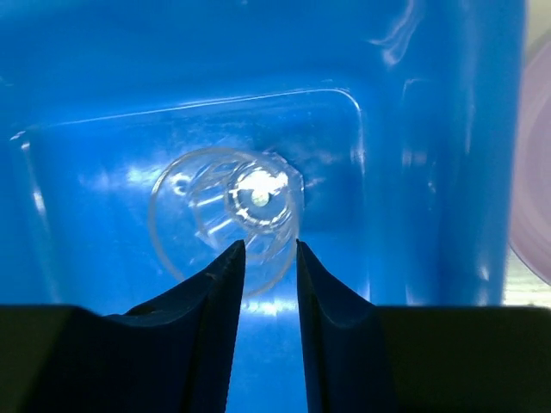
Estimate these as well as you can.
From this vantage point, how far off is the point at [179, 129]? 26.3cm.
Please tell me the depth of the point at [532, 45] as seen from the camera. 20.3cm.
Report the depth value at the point at [308, 224]. 26.0cm.
What's the z-distance of the point at [225, 200] from the camera? 27.8cm.
If I'm looking through this camera, how far away is the point at [65, 122]? 27.9cm.
Which one's nearer, the point at [356, 185] or the point at [37, 242]? The point at [356, 185].
Judging from the image, how far is the point at [532, 45] from the point at [65, 122]? 34.3cm.
The point at [308, 224] is how far from the point at [225, 200]? 7.2cm.
